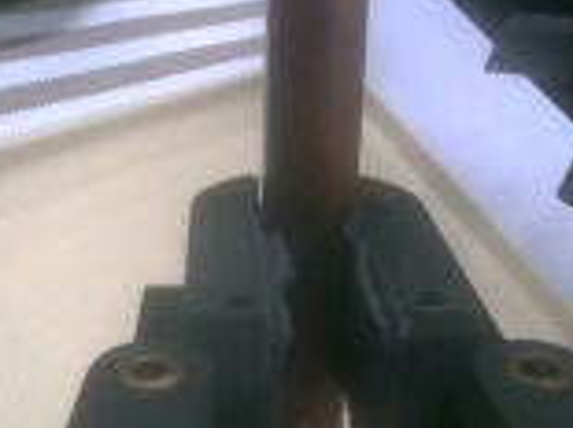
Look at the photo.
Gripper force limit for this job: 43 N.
(1) Given point (367, 359) and point (563, 315), return the one farther from the camera.
Solution: The farther one is point (563, 315).
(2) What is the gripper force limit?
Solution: The gripper force limit is 43 N.
(3) Is the distance from the camera to point (9, 171) greater than the distance to the dark wooden handle at (316, 68)?
Solution: Yep
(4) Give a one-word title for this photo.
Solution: Grip
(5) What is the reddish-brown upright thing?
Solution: A rod or handle
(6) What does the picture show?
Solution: A dark gripper holds a reddish-brown rod upright above a pale, cream-coloured surface.
